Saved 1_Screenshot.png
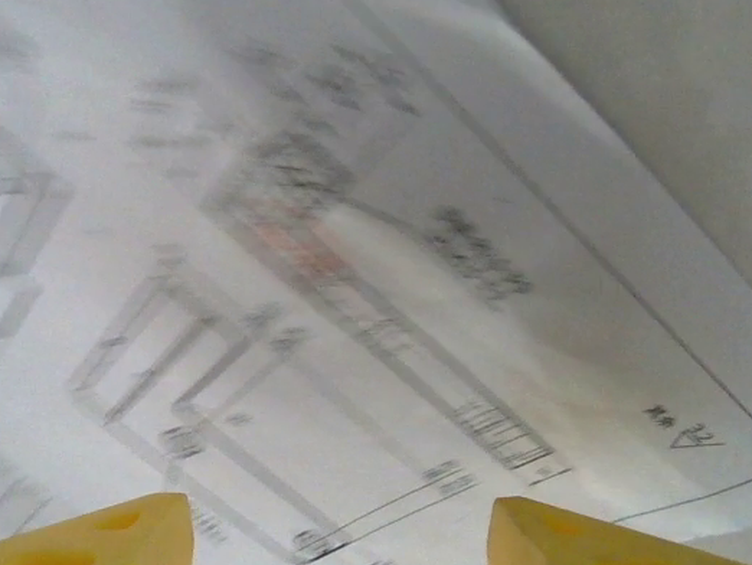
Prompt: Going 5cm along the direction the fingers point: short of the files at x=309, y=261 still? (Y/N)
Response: N

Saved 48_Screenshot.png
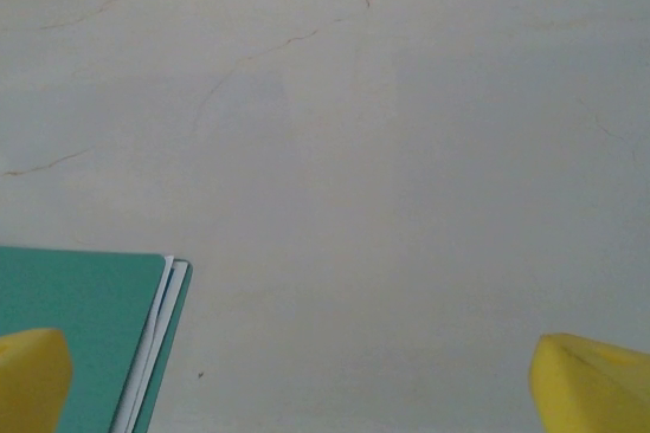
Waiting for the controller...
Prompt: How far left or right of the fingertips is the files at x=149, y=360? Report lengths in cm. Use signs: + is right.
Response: -5.7

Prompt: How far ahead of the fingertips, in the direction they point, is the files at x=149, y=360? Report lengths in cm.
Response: 5.9

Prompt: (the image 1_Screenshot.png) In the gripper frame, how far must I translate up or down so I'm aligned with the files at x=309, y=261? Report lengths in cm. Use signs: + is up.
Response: 3.8

